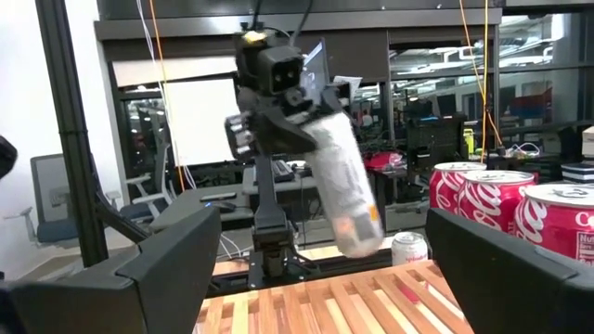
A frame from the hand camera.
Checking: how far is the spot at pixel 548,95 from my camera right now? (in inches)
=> approx. 162.0 inches
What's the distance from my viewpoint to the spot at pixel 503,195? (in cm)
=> approx. 24.8 centimeters
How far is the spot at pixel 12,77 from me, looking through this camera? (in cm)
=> approx. 289.4 centimeters
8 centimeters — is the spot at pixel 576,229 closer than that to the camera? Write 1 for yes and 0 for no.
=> 0
